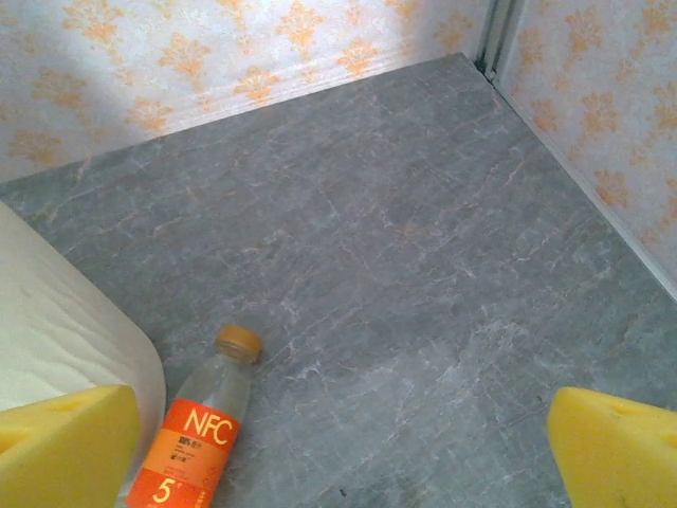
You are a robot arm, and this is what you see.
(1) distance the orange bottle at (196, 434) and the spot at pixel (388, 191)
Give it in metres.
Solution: 0.318 m
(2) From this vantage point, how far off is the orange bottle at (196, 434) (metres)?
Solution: 0.306 m
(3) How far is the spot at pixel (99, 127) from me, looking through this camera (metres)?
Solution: 0.516 m
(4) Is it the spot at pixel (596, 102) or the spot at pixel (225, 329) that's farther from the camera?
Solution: the spot at pixel (596, 102)
